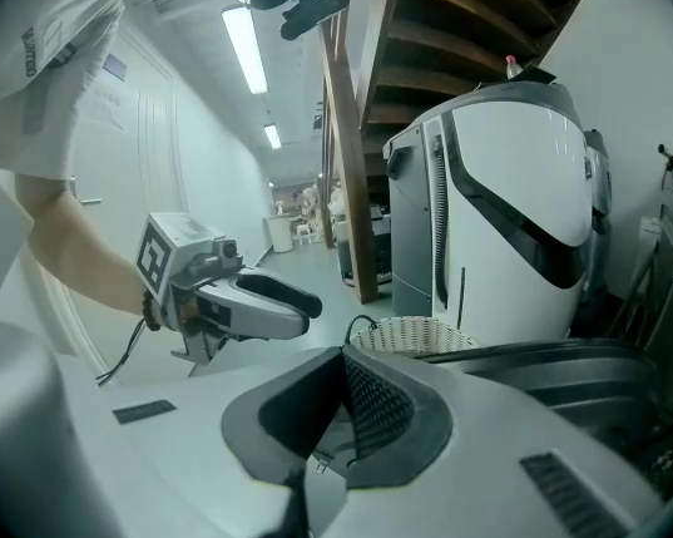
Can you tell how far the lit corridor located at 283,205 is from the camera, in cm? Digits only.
401.2
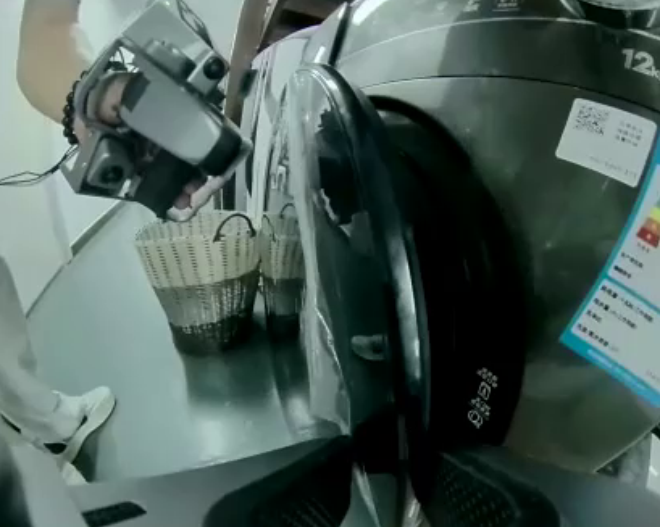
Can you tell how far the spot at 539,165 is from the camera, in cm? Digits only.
9.1
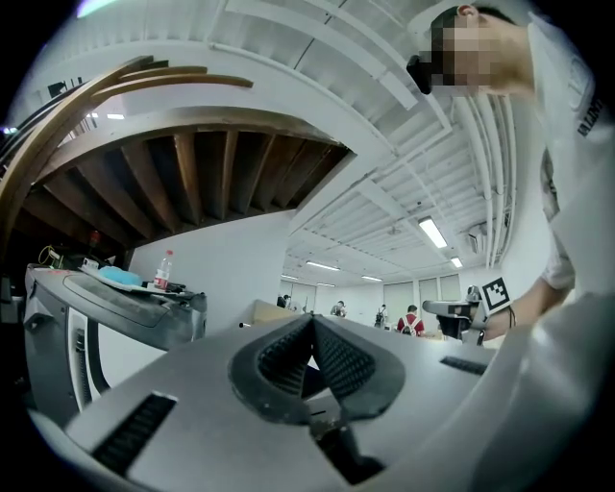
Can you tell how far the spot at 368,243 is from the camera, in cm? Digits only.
318.1
